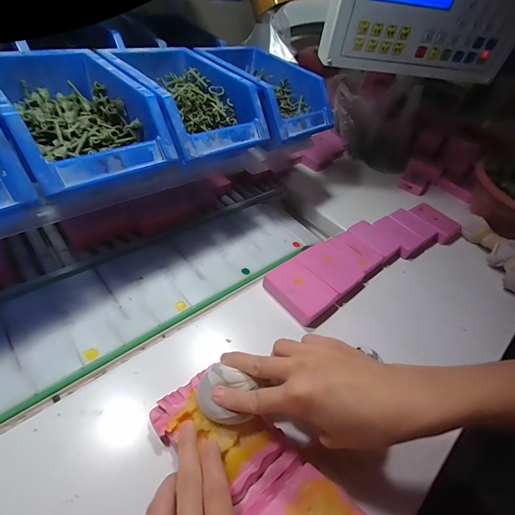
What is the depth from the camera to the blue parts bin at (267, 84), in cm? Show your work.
Edges: (194, 49), (332, 126)
Real span parallel to the image plane ≈ 23.0 cm
Apparent span = sqrt((332 - 194)^2 + (126 - 49)^2) = 158 px
Focal length ≈ 300 px
Distance = focal length * real span / apparent span = 300 * 23.0 / 158 = 43.7 cm
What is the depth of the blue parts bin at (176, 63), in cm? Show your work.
Edges: (97, 50), (268, 139)
Real span parallel to the image plane ≈ 22.8 cm
Apparent span = sqrt((268 - 97)^2 + (139 - 50)^2) = 193 px
Distance = focal length * real span / apparent span = 300 * 22.8 / 193 = 35.4 cm
